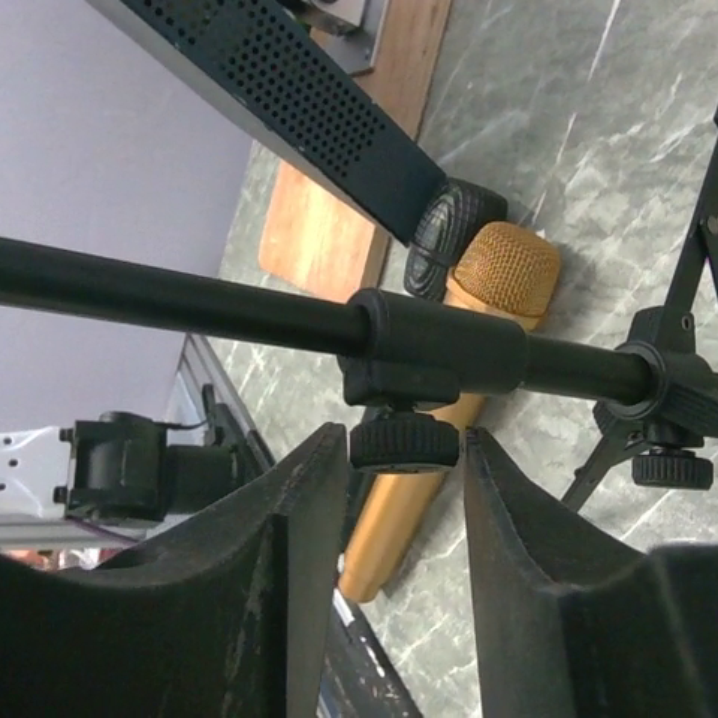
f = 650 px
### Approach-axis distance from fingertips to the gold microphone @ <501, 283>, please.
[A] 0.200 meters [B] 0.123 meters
B

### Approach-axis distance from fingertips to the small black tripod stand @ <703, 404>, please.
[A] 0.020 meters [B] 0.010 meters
A

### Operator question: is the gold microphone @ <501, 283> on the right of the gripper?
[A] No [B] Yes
B

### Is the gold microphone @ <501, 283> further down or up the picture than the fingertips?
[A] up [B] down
A

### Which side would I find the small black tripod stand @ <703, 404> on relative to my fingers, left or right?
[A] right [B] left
A

